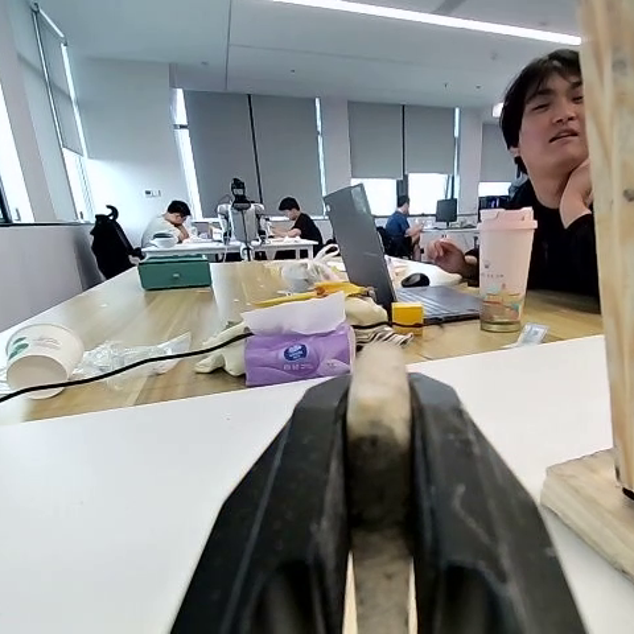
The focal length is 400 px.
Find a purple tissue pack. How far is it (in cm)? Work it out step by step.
Position in the image: (276, 357)
Edges: (246, 361), (353, 348)
Apparent span = sqrt((353 - 246)**2 + (361 - 348)**2) = 108 px
Physical span ~ 10.9 cm
Depth = focal length * physical span / apparent span = 400 * 10.9 / 108 = 40.4 cm
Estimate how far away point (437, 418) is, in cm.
7.1
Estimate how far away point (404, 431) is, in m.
0.070
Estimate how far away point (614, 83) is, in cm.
13.1
